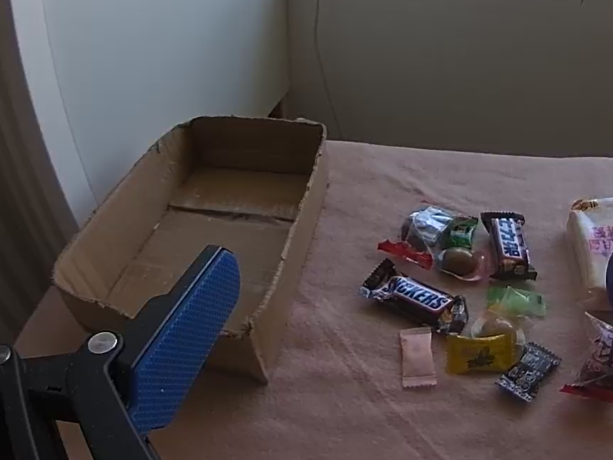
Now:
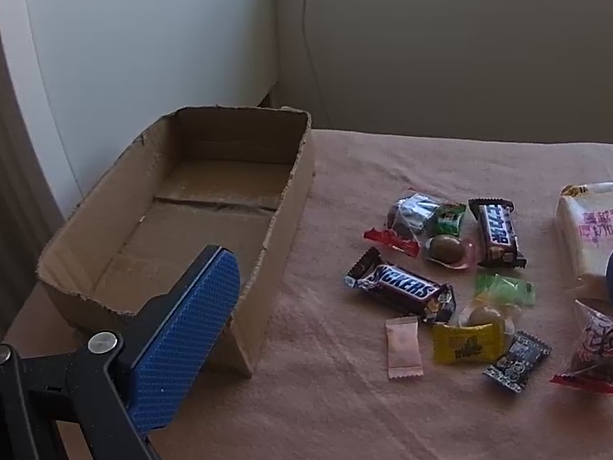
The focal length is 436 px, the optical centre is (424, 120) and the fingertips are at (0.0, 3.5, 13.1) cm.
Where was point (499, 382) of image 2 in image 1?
[510, 392]
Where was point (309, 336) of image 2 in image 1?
[325, 344]
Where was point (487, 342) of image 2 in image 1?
[499, 352]
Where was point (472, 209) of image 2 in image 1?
[484, 222]
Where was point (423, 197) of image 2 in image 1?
[436, 210]
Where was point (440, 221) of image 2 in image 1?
[453, 234]
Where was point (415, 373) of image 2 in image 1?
[428, 382]
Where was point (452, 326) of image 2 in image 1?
[465, 337]
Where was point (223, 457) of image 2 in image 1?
out of view
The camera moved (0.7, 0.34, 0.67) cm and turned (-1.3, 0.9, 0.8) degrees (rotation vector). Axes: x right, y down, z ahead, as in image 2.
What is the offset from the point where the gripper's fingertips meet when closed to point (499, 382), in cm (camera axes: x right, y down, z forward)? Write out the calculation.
In image 1: (510, 392)
Lens distortion: too large to triangulate
Depth by eye: about 23.2 cm
Right of the camera: about 4.6 cm
Down from the camera: about 16.3 cm
From the fingertips = (right, down, depth) - fingertips = (4.6, 16.3, 23.2) - (0.0, 3.5, 13.1) = (4.6, 12.8, 10.1) cm
Between the fingers? no
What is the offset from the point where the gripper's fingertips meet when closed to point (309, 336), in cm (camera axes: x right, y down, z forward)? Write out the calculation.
In image 1: (325, 344)
Lens distortion: too large to triangulate
Depth by eye: about 26.1 cm
Right of the camera: about -7.8 cm
Down from the camera: about 14.5 cm
From the fingertips = (right, down, depth) - fingertips = (-7.8, 14.5, 26.1) - (0.0, 3.5, 13.1) = (-7.8, 11.0, 13.0) cm
Between the fingers? no
